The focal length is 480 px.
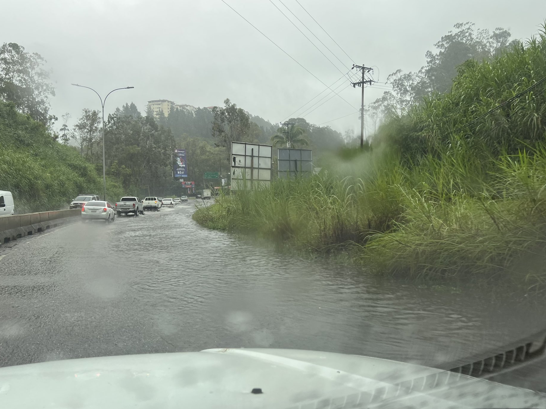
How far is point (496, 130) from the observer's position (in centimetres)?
1220

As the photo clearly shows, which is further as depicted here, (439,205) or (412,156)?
(412,156)

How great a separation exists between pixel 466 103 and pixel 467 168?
18.8ft

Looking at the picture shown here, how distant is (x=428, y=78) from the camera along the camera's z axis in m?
42.1

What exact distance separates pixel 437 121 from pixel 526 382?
41.7 feet

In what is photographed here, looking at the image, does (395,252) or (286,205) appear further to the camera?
(286,205)

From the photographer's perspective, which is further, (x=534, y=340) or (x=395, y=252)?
(x=395, y=252)

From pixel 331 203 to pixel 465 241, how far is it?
4.89 metres

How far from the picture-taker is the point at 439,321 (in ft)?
18.5

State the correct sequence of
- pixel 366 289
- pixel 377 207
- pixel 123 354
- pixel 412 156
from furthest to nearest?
pixel 412 156 → pixel 377 207 → pixel 366 289 → pixel 123 354

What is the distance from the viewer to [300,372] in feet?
8.03

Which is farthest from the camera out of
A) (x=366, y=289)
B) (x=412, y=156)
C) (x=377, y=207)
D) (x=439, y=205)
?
(x=412, y=156)

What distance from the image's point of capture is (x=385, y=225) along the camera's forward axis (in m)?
10.5

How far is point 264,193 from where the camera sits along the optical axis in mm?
17697

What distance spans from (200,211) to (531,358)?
2406 centimetres

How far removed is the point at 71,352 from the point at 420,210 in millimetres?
6221

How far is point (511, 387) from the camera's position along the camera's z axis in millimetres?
2203

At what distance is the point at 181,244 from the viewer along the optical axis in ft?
49.1

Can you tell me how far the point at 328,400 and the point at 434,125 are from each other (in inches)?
567

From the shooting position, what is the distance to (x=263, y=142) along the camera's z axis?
234 ft

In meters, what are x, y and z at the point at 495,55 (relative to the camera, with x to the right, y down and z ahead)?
(7.12, -4.76, 15.42)

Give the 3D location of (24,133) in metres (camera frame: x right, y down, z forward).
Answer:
(-25.23, -7.26, 48.93)

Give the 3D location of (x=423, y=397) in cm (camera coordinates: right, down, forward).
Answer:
(64, 82, 203)
